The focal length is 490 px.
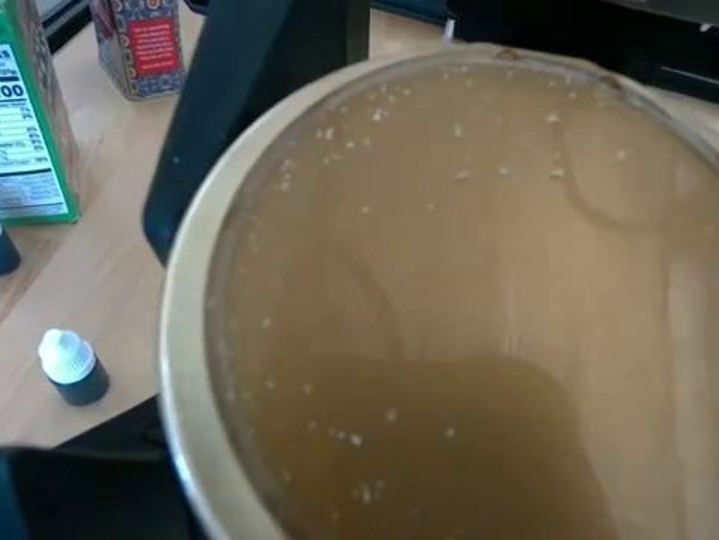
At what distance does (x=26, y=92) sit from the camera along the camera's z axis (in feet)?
0.702

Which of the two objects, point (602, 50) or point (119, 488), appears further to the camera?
point (602, 50)

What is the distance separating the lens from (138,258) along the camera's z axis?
27.2cm

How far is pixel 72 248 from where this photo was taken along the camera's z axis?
0.881 ft

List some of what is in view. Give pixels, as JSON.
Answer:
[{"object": "lid", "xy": [504, 300]}]

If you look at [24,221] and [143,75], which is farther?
[143,75]

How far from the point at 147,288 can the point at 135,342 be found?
0.105 feet

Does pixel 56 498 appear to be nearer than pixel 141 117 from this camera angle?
Yes

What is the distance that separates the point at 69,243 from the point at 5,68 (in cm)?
9.7

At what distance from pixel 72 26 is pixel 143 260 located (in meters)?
0.250

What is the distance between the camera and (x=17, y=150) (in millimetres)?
232

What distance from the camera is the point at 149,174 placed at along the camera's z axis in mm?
310

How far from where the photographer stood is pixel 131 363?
0.236 metres

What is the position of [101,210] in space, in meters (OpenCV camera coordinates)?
(-0.149, -0.034, 0.287)

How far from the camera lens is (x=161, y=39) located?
0.326 metres

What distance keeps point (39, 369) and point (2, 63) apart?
131 mm

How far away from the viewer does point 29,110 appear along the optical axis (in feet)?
0.721

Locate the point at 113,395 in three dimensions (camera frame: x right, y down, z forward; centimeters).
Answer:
(-11.2, 5.7, 22.5)
